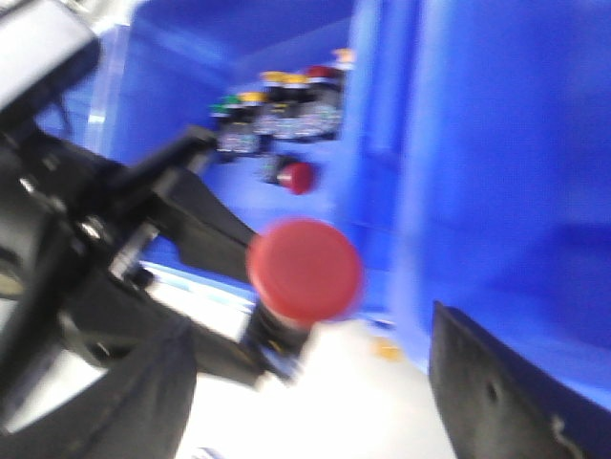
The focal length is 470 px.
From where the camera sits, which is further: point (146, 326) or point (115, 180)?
point (115, 180)

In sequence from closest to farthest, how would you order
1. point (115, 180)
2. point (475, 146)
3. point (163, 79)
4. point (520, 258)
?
1. point (115, 180)
2. point (475, 146)
3. point (520, 258)
4. point (163, 79)

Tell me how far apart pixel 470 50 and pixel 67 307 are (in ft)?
0.740

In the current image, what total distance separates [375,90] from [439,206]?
0.087 meters

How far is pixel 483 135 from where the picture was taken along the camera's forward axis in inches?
10.06

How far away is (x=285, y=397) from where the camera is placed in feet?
1.510

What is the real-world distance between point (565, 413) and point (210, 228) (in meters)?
0.155

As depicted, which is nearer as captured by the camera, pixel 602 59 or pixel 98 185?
pixel 98 185

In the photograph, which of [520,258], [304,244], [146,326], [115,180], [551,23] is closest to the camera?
[304,244]

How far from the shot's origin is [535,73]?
0.969ft

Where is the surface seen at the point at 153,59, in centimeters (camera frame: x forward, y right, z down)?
(61.5, -19.4, -20.6)

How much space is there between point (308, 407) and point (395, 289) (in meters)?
0.254

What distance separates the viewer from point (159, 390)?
93mm

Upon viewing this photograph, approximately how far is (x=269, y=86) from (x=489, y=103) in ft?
1.159

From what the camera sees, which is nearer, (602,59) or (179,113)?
(602,59)

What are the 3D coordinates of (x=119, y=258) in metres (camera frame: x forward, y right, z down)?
(0.206, -0.080, 0.017)

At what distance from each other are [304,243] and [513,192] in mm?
181

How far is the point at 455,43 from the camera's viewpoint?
0.780ft

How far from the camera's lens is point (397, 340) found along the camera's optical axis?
222 mm

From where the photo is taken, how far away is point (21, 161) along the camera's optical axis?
20.0cm

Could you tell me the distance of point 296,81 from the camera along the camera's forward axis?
0.532 m

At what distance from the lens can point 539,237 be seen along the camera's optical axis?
0.997 ft

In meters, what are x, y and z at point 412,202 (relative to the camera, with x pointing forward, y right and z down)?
(0.230, 0.054, -0.008)
